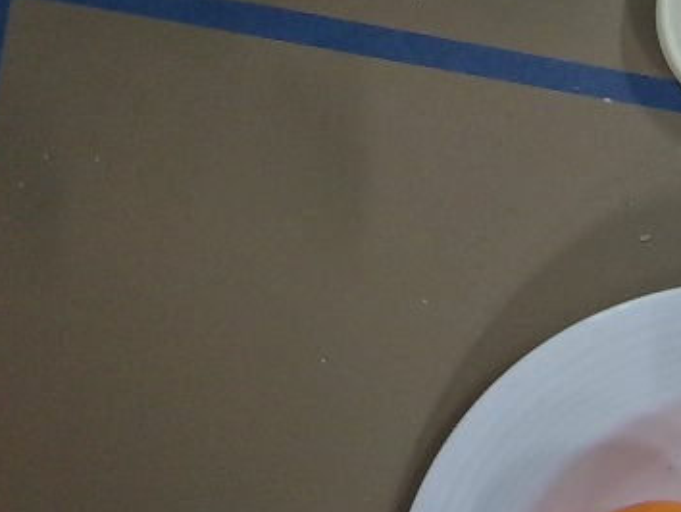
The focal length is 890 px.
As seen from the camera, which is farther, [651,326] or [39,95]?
[39,95]

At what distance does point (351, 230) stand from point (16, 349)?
105mm

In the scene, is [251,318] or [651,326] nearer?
[651,326]

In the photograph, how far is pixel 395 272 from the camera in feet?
0.918

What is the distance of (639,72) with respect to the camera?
0.274m

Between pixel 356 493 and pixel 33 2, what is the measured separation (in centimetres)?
17.9

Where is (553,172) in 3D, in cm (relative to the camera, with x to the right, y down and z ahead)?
(6.7, -2.6, 27.7)

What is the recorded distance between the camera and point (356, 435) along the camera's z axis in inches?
11.13

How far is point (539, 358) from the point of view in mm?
263

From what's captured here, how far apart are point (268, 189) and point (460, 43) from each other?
0.076 m

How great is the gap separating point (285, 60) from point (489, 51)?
64 mm

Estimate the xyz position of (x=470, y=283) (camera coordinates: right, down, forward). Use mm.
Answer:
(41, 9, 280)

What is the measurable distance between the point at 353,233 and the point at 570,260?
0.069m

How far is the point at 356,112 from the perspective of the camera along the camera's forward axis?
27.7cm

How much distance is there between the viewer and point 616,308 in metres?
0.259

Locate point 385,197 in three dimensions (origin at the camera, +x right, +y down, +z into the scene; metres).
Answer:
(0.014, -0.018, 0.279)

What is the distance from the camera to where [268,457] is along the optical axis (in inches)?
11.15

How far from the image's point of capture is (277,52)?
0.907 feet

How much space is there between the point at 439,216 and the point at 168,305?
87mm

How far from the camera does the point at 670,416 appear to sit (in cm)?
26.2
